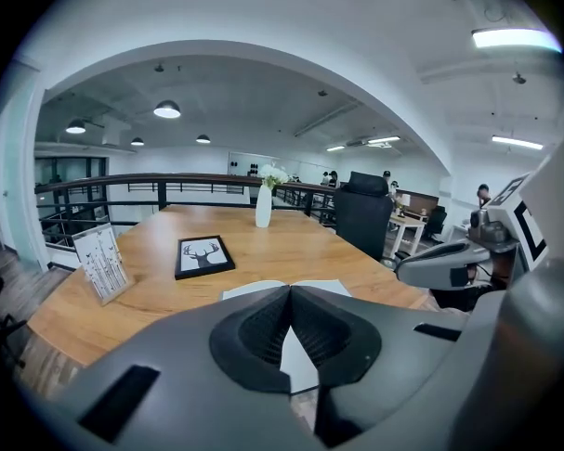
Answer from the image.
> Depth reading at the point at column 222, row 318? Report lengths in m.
0.06 m.
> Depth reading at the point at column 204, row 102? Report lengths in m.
3.15 m.
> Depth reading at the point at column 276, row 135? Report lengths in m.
5.53 m.
